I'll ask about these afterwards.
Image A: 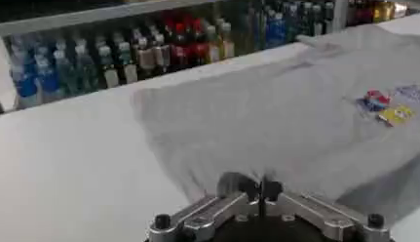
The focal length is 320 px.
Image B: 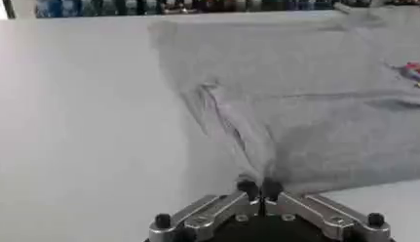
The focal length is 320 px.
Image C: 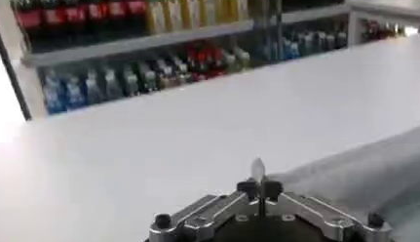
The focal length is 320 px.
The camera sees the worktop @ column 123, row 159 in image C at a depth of 39.0 cm.
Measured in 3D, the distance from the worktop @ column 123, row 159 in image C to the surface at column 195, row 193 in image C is 11.4 cm.
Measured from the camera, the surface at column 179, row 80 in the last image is 136.0 cm away.
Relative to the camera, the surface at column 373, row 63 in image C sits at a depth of 57.6 cm.
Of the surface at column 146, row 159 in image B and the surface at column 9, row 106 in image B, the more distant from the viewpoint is the surface at column 9, row 106 in image B.
